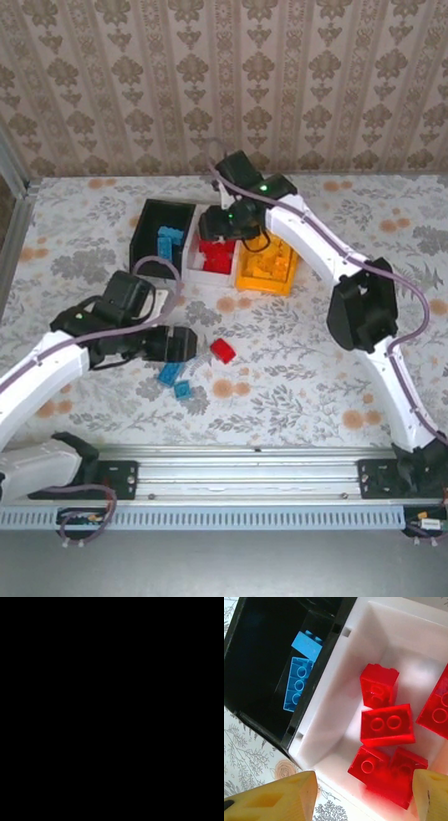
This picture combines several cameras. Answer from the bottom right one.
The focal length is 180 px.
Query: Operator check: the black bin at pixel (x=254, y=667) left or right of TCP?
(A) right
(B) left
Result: (B) left
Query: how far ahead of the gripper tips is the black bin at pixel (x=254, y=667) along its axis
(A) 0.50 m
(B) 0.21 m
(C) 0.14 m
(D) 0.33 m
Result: (C) 0.14 m
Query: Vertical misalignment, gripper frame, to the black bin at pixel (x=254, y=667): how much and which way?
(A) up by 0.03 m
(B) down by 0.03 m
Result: (A) up by 0.03 m
